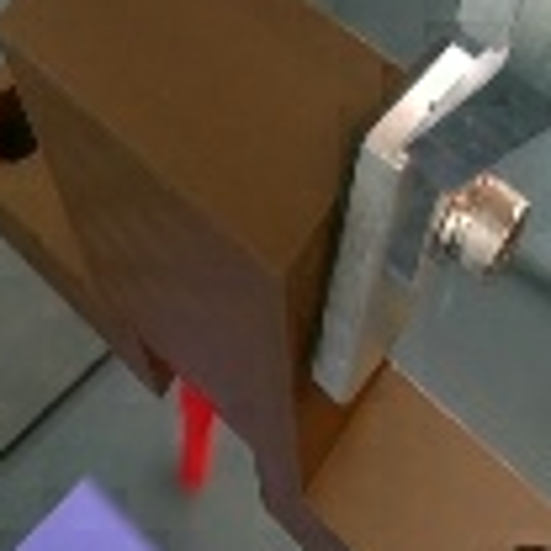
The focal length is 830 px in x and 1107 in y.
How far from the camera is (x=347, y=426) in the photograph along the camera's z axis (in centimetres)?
19.1

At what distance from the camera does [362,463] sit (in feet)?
0.614

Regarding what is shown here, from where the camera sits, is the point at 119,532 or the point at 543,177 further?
the point at 543,177

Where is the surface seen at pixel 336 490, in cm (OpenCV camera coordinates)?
(1.3, 3.6, 18.5)

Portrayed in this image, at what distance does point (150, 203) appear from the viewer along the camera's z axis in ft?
0.451

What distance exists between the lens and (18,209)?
21.9 cm

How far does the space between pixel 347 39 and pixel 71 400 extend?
16.34 inches

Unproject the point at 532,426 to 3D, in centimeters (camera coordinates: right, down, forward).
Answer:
(16.3, 7.4, 55.7)

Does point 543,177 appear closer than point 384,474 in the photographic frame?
No

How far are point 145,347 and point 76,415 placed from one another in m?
0.322

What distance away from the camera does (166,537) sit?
1.534 ft

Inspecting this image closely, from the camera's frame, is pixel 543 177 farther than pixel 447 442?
Yes

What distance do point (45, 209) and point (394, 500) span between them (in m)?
0.107

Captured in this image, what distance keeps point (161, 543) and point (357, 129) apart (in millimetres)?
370

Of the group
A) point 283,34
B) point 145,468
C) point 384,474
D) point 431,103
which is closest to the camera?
point 431,103

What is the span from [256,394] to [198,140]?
0.045 metres

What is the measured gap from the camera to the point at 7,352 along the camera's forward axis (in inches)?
19.07

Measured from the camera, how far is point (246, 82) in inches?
5.20

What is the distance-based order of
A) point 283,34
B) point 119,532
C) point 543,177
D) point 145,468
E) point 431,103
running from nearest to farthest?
point 431,103
point 283,34
point 119,532
point 145,468
point 543,177

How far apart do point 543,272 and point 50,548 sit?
40.3cm

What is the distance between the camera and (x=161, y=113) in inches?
5.15

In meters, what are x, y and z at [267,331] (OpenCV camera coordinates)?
(-0.002, 0.007, 0.134)

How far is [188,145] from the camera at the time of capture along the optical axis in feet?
0.421
